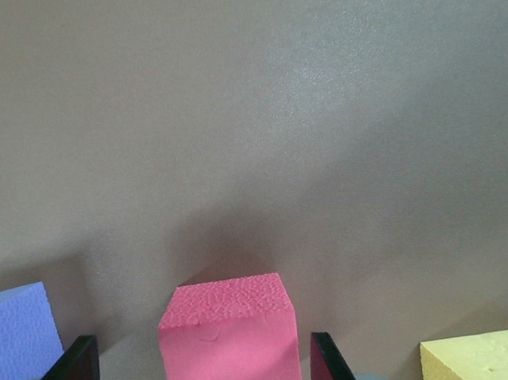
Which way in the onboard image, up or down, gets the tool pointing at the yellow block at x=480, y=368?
down
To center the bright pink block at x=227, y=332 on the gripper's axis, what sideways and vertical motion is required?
10 millimeters right and 9 millimeters up
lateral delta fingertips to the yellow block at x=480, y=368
137 millimeters right
